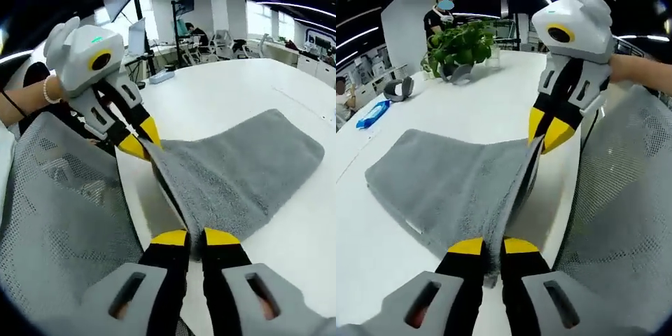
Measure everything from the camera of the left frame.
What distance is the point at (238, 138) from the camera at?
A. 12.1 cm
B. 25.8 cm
B
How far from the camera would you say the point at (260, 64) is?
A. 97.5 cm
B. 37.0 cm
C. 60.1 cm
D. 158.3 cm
C
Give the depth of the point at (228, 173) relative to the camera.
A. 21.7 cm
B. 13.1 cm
A
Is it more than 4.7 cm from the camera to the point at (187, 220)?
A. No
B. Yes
B
